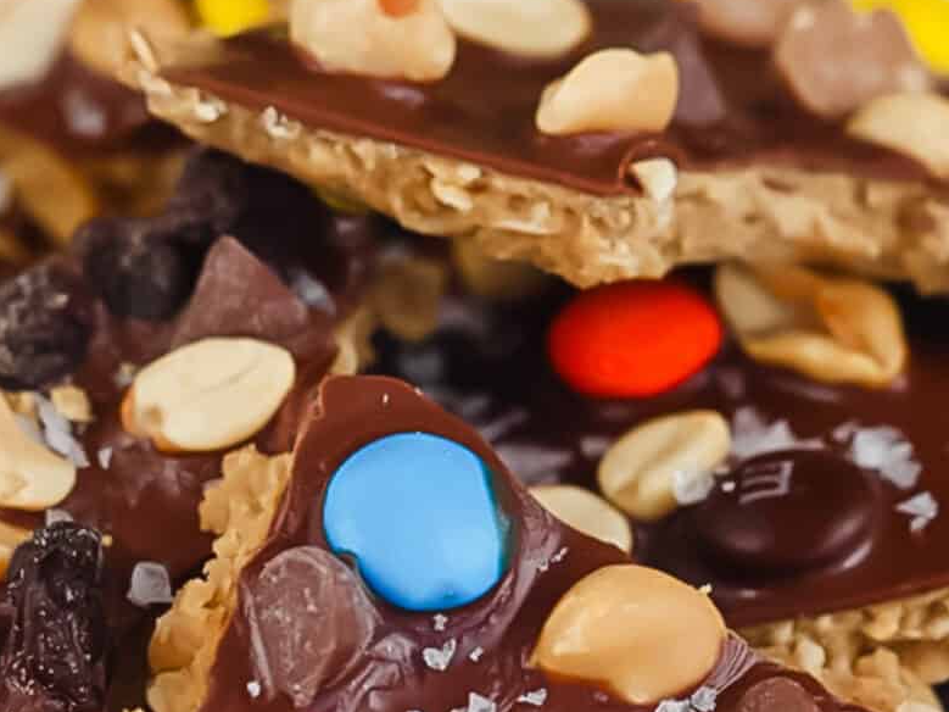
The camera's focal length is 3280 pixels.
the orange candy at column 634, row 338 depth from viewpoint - 260 mm.
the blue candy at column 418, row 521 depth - 222 mm.
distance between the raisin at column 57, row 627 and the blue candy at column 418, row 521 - 26 mm.
